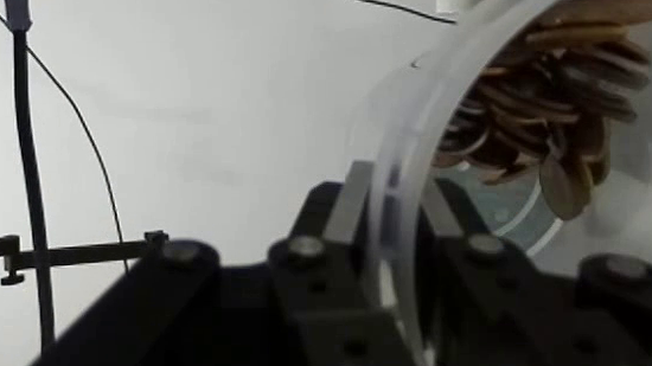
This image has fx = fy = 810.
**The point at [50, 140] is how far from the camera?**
About 187.8 cm.

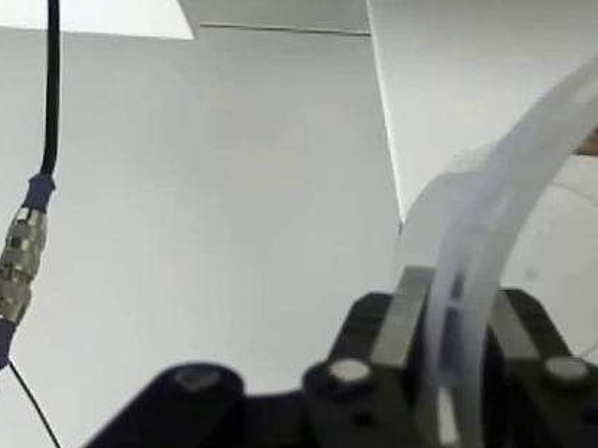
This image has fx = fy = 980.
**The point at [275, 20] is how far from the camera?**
About 219.0 cm.

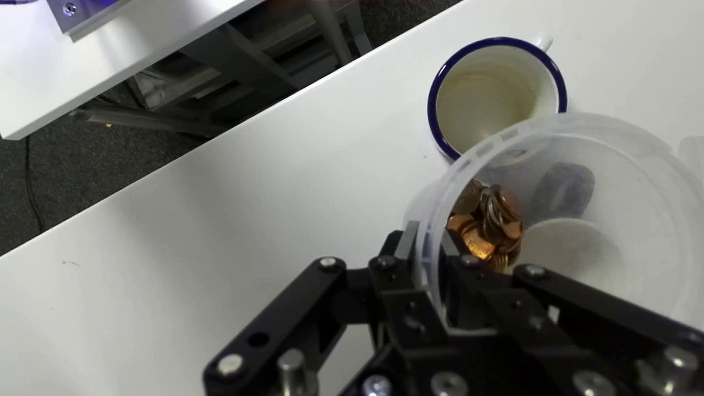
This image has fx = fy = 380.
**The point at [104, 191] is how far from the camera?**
About 142.6 cm.

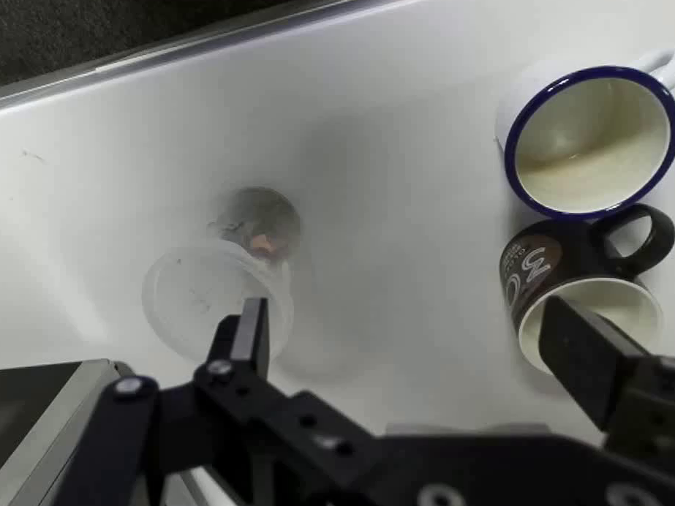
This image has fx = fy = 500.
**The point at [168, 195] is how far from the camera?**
About 44.0 cm.

